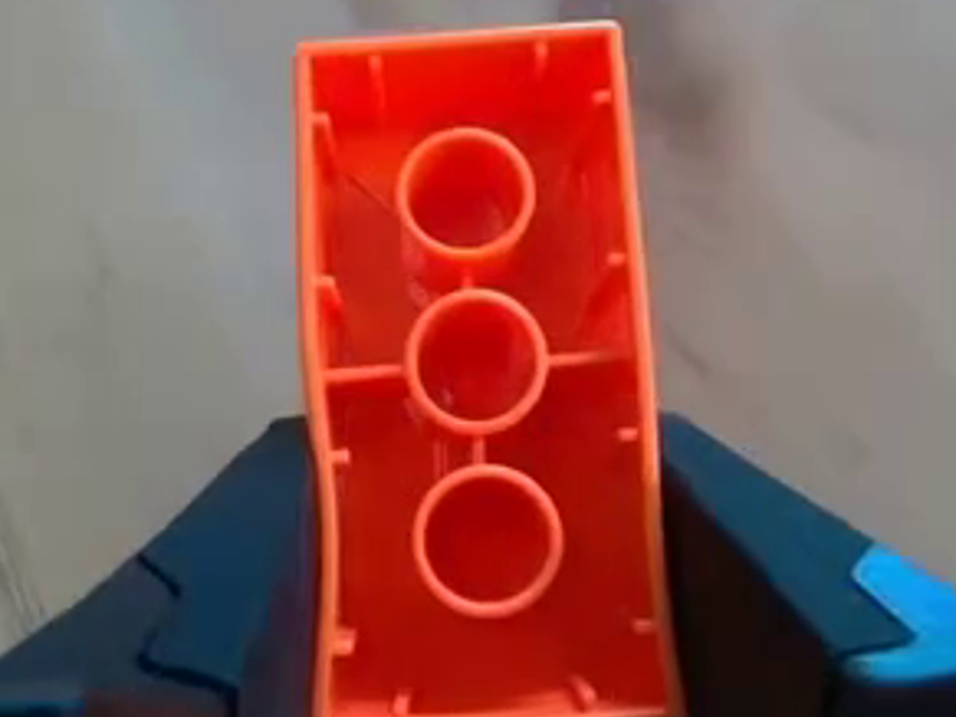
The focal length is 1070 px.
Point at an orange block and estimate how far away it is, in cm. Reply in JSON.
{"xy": [468, 198], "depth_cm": 10.3}
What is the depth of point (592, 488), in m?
0.094
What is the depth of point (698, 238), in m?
0.141
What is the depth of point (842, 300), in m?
0.136
